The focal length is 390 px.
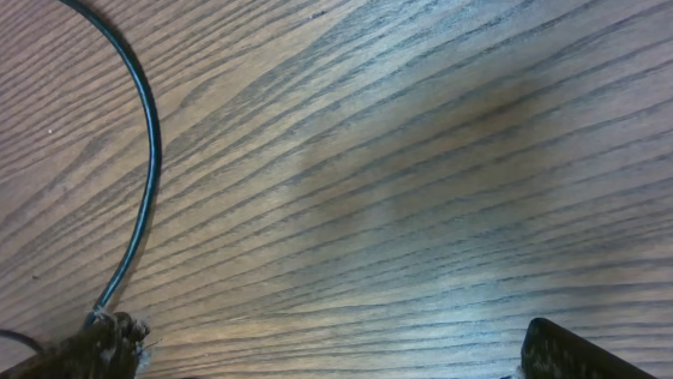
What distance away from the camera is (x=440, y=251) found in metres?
0.171

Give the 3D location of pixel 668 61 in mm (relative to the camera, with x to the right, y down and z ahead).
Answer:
(112, -43, 131)

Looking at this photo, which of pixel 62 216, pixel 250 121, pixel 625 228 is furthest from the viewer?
pixel 62 216

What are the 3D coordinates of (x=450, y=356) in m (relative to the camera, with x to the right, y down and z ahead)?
(0.054, 0.080, 0.183)

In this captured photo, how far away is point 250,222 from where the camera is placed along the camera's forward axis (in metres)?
0.195

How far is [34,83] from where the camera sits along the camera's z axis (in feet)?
0.688

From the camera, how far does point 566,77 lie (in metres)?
0.140

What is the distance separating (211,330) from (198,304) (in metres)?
0.017

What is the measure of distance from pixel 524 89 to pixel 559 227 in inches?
2.22

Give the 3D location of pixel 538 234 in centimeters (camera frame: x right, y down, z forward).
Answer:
(8.2, 1.8, 15.7)

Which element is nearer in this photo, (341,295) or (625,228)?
(625,228)

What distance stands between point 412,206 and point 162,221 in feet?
0.439

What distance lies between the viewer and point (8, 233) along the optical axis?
24.9 cm

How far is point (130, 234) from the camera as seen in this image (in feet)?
0.722

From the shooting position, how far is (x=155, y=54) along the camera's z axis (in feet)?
0.605

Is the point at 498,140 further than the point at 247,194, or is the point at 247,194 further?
the point at 247,194

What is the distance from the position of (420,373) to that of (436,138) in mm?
116

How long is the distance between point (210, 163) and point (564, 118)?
15.5cm

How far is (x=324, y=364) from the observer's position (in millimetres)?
206

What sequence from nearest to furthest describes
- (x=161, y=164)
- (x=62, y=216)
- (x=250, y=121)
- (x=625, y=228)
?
1. (x=625, y=228)
2. (x=250, y=121)
3. (x=161, y=164)
4. (x=62, y=216)

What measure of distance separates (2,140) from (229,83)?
158 mm

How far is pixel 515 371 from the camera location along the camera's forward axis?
176mm

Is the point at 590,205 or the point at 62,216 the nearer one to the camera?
the point at 590,205
